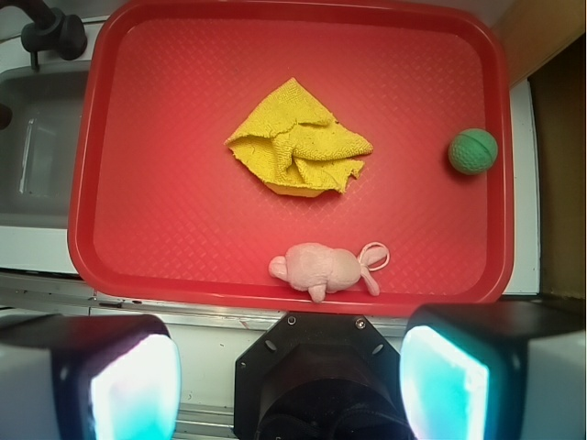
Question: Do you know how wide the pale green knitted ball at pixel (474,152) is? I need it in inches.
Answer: 1.7

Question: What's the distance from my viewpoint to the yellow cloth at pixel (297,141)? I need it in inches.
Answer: 11.2

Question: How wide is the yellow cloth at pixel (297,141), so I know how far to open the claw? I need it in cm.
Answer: 11.6

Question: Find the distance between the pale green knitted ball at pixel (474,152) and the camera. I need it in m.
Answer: 0.259

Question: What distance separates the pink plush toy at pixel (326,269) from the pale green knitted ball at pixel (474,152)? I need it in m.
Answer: 0.169

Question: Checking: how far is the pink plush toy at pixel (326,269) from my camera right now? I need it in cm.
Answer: 25.0

